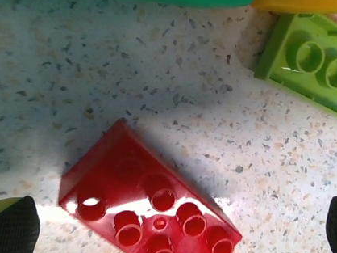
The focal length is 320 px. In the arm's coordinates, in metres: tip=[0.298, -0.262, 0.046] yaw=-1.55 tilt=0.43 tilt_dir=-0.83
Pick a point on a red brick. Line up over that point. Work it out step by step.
Red brick: pixel (150, 217)
Spot straight below the gripper: (169, 194)
Offset right in the image ~ -0.006 m
Offset up in the image ~ -0.009 m
Image right, in the arm's axes = (cos(yaw), sin(yaw)) = (cos(-1.55), sin(-1.55)) = (0.021, -1.000)
Image up, in the arm's axes = (-sin(yaw), cos(yaw)) = (1.000, 0.021)
Move = offset right * image right + offset up * image up = -0.006 * (0.021, -1.000) + (-0.009) * (1.000, 0.021) = (-0.009, 0.006) m
New position = tip + move = (0.298, -0.262) + (-0.009, 0.006) = (0.289, -0.256) m
Distance to move = sqrt((-0.009)**2 + 0.006**2) = 0.011 m
Lined up before moving (within 0.02 m)? 0.011 < 0.02, so yes
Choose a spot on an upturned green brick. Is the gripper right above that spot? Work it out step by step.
Upturned green brick: pixel (331, 72)
Spot straight below the gripper: (169, 194)
Offset right in the image ~ 0.074 m
Offset up in the image ~ 0.038 m
Image right, in the arm's axes = (cos(yaw), sin(yaw)) = (cos(-1.55), sin(-1.55)) = (0.021, -1.000)
Image up, in the arm's axes = (-sin(yaw), cos(yaw)) = (1.000, 0.021)
Move = offset right * image right + offset up * image up = 0.074 * (0.021, -1.000) + 0.038 * (1.000, 0.021) = (0.040, -0.073) m
New position = tip + move = (0.298, -0.262) + (0.040, -0.073) = (0.338, -0.335) m
Distance to move = sqrt(0.040**2 + (-0.073)**2) = 0.083 m
Lined up (within 0.02 m)? 0.083 >= 0.02, so no
